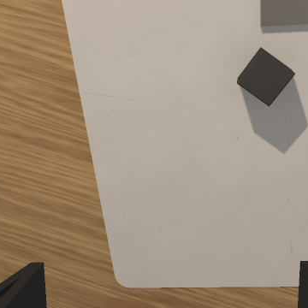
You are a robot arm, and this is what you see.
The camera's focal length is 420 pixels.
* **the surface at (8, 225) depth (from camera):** 50.2 centimetres
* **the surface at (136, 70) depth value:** 41.1 centimetres
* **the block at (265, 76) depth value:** 35.5 centimetres
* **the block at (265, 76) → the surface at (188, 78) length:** 7.9 centimetres
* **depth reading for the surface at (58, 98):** 43.8 centimetres
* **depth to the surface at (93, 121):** 43.7 centimetres
